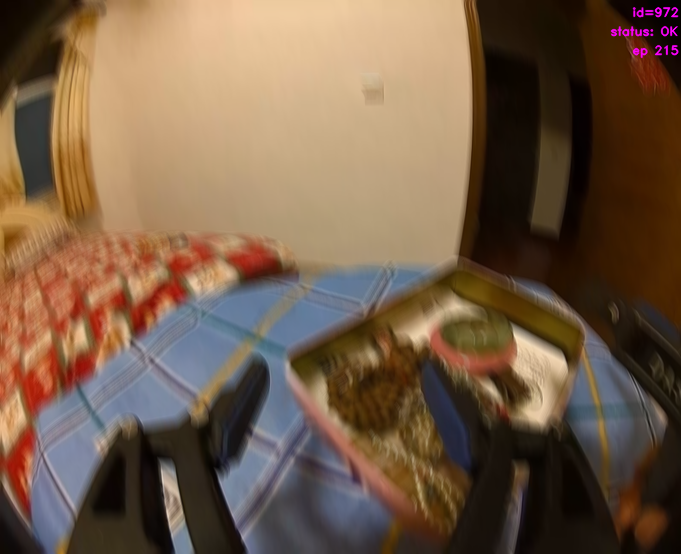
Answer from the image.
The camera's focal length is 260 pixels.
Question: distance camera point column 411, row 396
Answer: Around 155 mm.

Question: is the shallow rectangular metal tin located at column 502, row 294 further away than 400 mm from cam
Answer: No

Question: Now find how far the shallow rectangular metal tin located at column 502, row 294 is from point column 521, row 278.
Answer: Somewhere around 1905 mm.

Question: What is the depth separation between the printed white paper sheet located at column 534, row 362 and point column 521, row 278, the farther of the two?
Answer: About 1495 mm further away.

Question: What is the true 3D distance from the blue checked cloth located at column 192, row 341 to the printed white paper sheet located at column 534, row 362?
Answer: They're about 321 mm apart.

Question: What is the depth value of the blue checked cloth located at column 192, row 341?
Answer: 219 mm or so.

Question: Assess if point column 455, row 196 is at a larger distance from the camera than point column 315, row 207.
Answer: No

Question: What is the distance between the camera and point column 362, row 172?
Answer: Approximately 1158 mm.

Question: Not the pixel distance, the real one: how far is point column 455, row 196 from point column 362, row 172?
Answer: Straight line: 457 mm.

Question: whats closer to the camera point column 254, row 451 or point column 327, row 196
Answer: Looks like point column 254, row 451.

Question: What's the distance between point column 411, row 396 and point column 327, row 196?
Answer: Best guess: 1252 mm.

